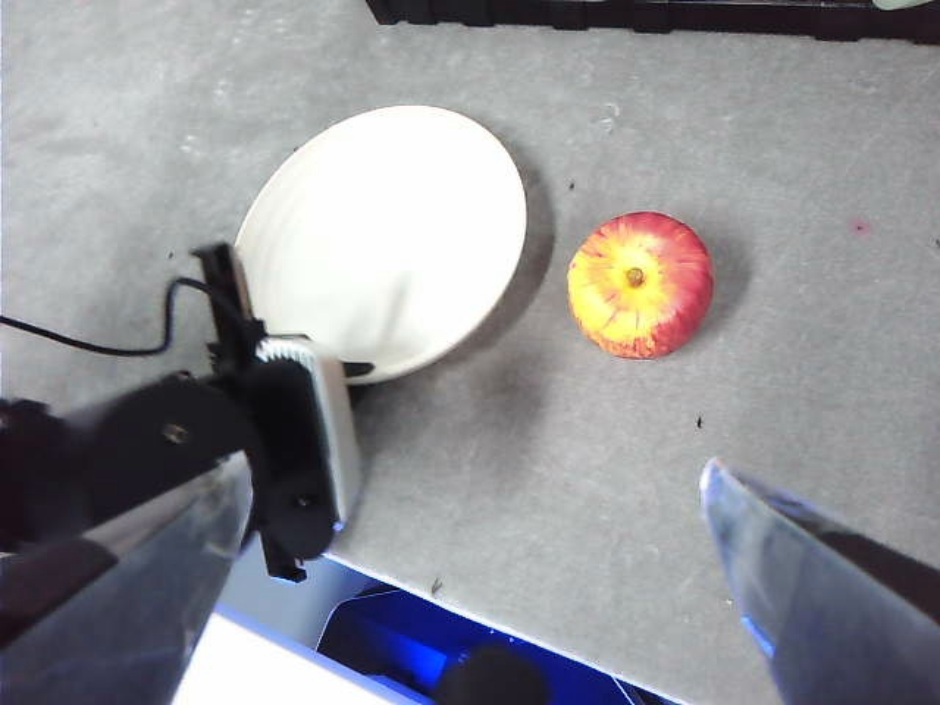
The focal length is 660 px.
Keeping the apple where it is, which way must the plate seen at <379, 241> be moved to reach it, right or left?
right
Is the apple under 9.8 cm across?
yes
